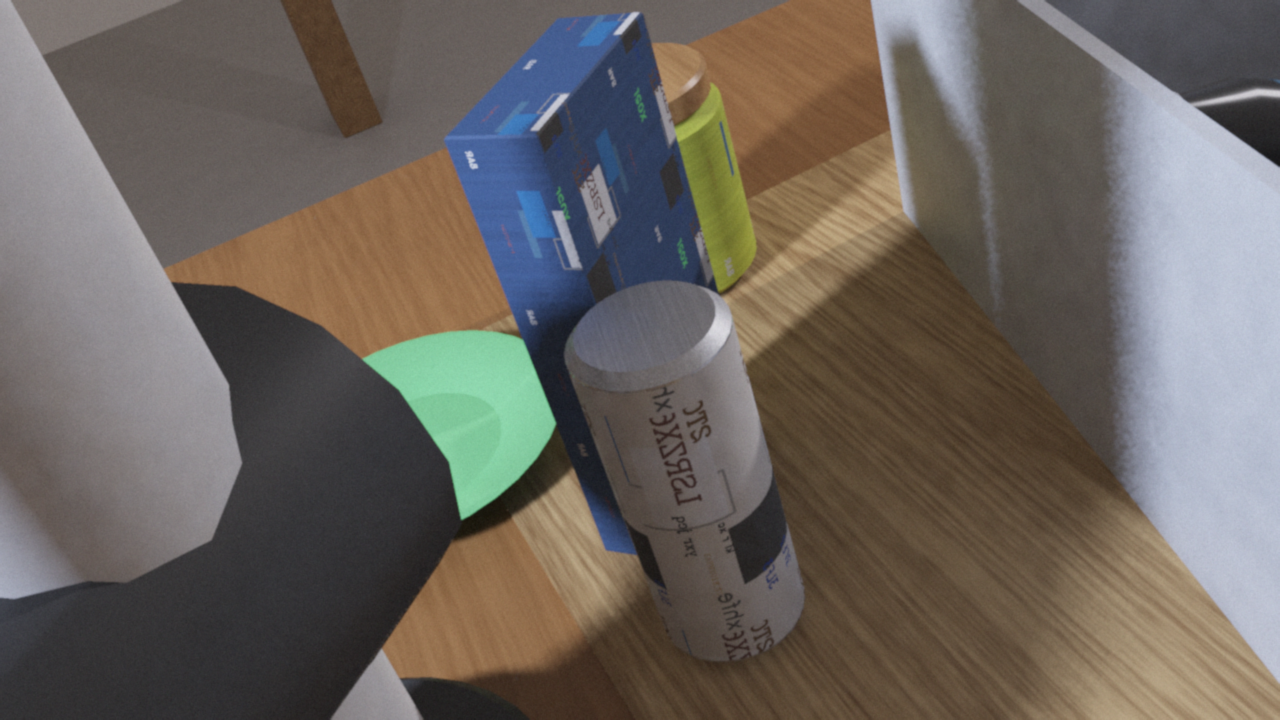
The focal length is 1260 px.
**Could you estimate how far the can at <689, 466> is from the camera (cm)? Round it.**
39 cm

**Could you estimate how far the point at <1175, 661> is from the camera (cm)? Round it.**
40 cm

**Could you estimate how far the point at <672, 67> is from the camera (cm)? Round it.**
58 cm

